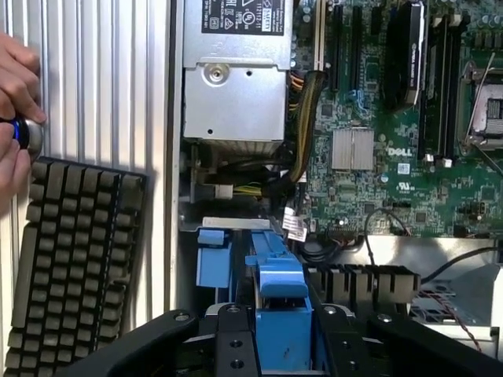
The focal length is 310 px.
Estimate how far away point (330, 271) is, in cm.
27.6
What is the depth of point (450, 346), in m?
0.086
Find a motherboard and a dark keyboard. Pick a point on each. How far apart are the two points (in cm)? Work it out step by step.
Motherboard: at (407, 152), depth ≈ 33.9 cm
Dark keyboard: at (81, 233), depth ≈ 33.2 cm
Difference across the image ≈ 36.7 cm
Depth difference = 33.9 - 33.2 = 0.7 cm
Distance = sqrt(difference across the image^2 + depth difference^2) = sqrt(36.7^2 + 0.7^2) = 36.7 cm
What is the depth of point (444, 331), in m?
0.266
